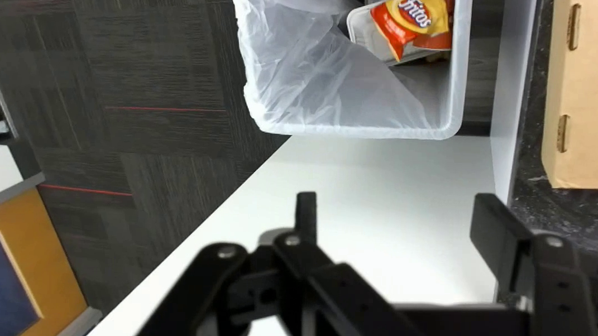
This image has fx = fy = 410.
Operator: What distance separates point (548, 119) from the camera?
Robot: about 41.5 centimeters
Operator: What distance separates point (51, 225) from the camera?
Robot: about 266.3 centimeters
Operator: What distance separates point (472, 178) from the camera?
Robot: about 99.4 centimeters
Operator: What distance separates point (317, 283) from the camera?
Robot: about 9.4 centimeters
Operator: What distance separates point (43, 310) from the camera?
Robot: about 269.8 centimeters
